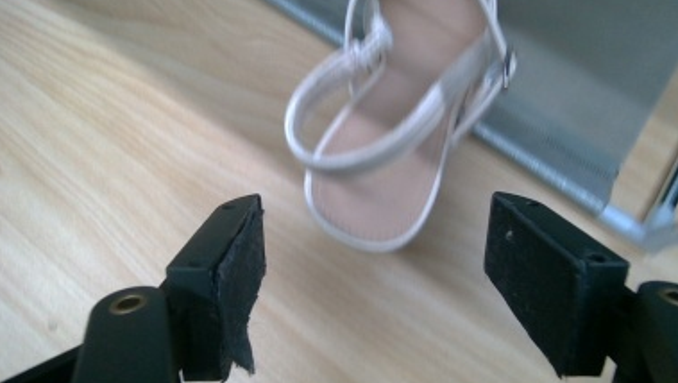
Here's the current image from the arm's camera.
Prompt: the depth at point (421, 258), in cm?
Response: 20.6 cm

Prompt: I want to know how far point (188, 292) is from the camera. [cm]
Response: 6.7 cm

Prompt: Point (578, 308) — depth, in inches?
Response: 2.7 in

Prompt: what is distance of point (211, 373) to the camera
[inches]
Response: 2.8 in

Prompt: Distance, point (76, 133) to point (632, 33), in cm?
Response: 35.7 cm

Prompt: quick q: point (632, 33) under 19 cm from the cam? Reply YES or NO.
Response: NO

